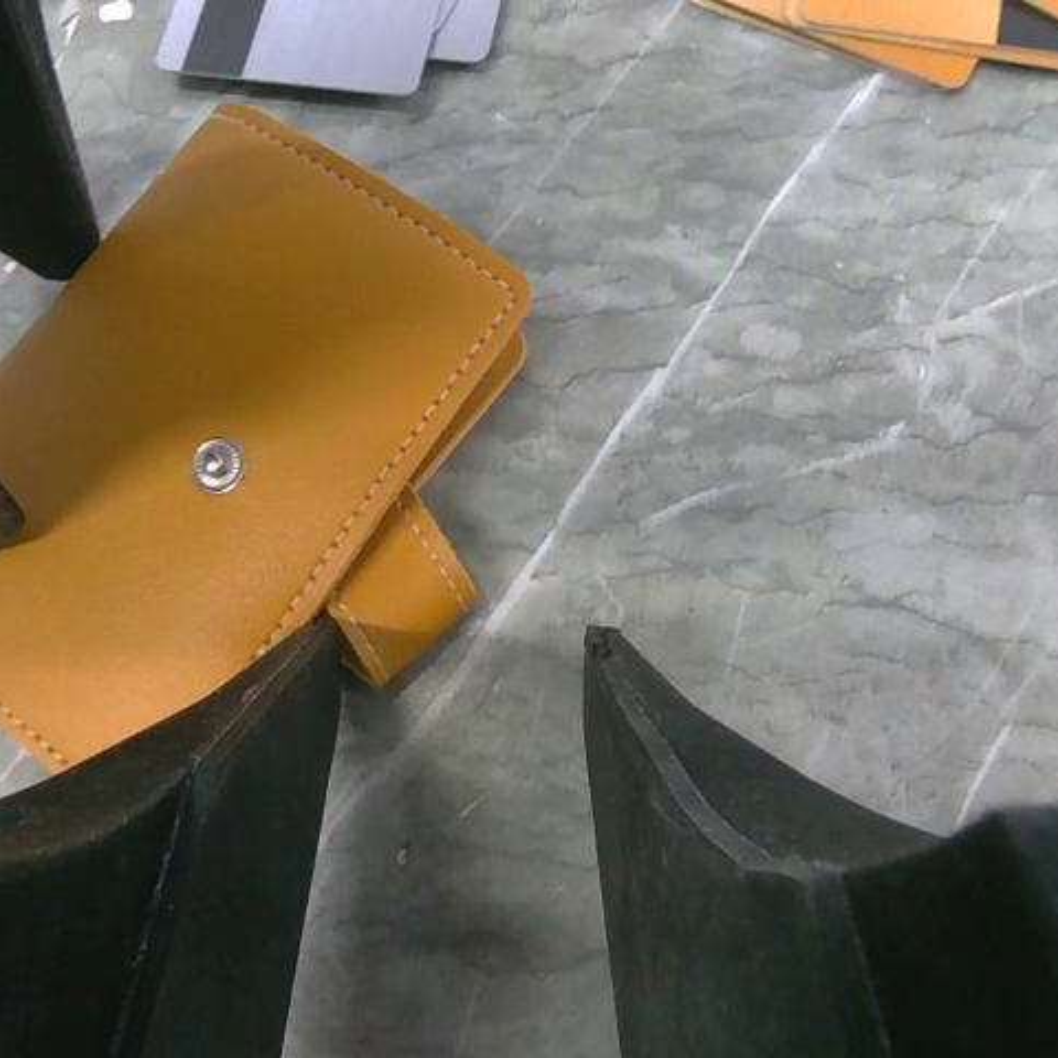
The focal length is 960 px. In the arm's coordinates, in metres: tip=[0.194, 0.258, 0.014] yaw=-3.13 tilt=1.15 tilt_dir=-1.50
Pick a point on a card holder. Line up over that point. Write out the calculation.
Card holder: pixel (276, 331)
Where the gripper would land: (463, 652)
Gap right in the image ≈ -0.026 m
Gap up in the image ≈ 0.048 m
Image right, in the arm's axes = (cos(yaw), sin(yaw)) = (cos(-3.13), sin(-3.13)) = (-1.000, -0.012)
Image up, in the arm's axes = (-sin(yaw), cos(yaw)) = (0.012, -1.000)
Move = gap right × image right + gap up × image up = -0.026 × (-1.000, -0.012) + 0.048 × (0.012, -1.000) = (0.027, -0.048) m
Goal = tip + move = (0.194, 0.258) + (0.027, -0.048) = (0.221, 0.210) m
Distance to move = √(0.027² + (-0.048)²) = 0.055 m
Already lined up (within 0.02 m)? 0.055 ≥ 0.02, so no
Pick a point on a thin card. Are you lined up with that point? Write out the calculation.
Thin card: pixel (347, 45)
Where the gripper would land: (463, 652)
Gap right in the image ≈ -0.023 m
Gap up in the image ≈ 0.118 m
Image right, in the arm's axes = (cos(yaw), sin(yaw)) = (cos(-3.13), sin(-3.13)) = (-1.000, -0.012)
Image up, in the arm's axes = (-sin(yaw), cos(yaw)) = (0.012, -1.000)
Move = gap right × image right + gap up × image up = -0.023 × (-1.000, -0.012) + 0.118 × (0.012, -1.000) = (0.024, -0.118) m
Goal = tip + move = (0.194, 0.258) + (0.024, -0.118) = (0.218, 0.140) m
Distance to move = √(0.024² + (-0.118)²) = 0.120 m
Lined up (within 0.02 m)? 0.120 ≥ 0.02, so no
